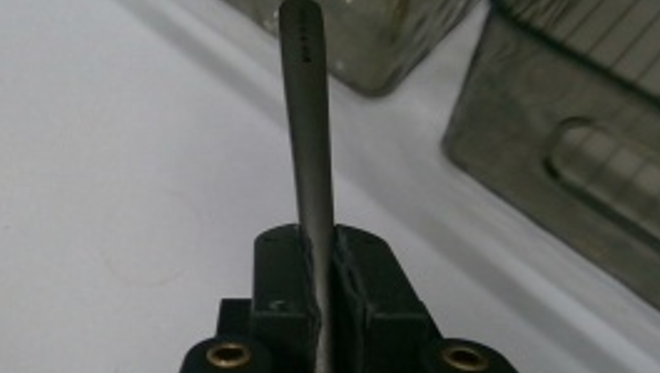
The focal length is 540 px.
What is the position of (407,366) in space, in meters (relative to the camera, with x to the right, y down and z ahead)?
(0.011, 0.025, 0.075)

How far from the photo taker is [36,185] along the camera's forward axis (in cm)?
20.6

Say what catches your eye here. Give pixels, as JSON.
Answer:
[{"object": "metal utensil", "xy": [305, 105]}]

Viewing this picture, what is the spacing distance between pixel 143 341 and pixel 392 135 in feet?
0.40

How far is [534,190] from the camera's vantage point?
185 millimetres

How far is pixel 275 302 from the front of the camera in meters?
0.08

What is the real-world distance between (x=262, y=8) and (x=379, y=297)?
0.17 meters

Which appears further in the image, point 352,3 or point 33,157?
point 33,157

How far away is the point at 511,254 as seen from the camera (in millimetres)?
195

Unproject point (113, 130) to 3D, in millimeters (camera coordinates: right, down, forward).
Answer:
(-90, -23, 216)

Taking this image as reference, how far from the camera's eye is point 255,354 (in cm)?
6.8

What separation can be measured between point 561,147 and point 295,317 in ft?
0.39

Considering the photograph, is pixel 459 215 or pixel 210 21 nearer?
pixel 459 215

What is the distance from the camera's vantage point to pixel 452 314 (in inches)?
7.31

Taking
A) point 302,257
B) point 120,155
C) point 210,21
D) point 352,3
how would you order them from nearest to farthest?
1. point 302,257
2. point 352,3
3. point 120,155
4. point 210,21

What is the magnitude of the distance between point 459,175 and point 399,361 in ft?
0.46

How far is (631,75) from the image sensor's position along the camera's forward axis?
8.85 inches

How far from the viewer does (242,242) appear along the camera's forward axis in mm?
196
